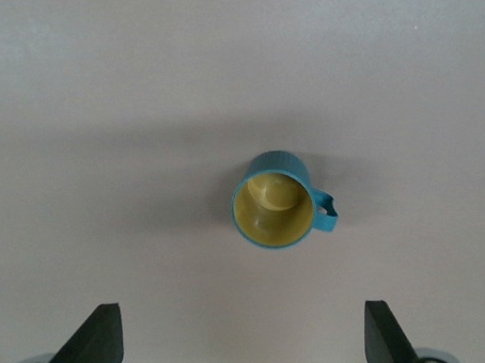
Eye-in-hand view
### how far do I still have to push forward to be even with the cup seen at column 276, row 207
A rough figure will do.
Estimated 0.33m.

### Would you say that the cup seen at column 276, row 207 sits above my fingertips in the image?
Yes.

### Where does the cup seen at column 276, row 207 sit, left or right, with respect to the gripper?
I'm going with right.

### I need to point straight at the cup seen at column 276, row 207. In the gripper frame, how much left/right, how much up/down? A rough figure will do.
The gripper should go 0.02m to the right and 0.04m down.

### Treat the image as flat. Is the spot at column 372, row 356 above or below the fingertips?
The spot at column 372, row 356 appears below the fingertips in the image.

